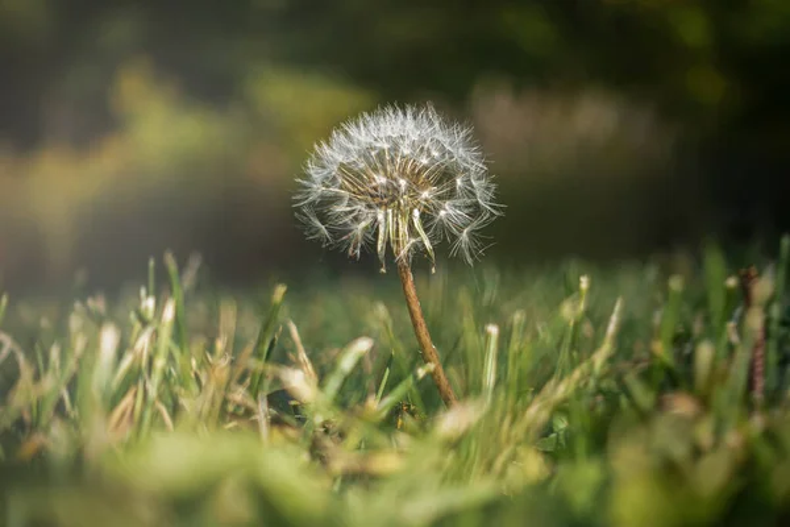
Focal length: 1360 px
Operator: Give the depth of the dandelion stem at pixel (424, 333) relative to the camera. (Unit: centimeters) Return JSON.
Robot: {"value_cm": 31.0}
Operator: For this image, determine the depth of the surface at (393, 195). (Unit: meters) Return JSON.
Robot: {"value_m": 0.321}
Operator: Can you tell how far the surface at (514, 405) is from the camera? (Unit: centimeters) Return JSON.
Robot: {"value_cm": 32.4}
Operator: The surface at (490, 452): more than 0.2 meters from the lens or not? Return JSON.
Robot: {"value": true}
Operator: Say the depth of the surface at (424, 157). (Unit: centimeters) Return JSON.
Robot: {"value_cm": 33.1}
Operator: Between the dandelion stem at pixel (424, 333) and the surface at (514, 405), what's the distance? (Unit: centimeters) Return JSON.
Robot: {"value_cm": 3.1}
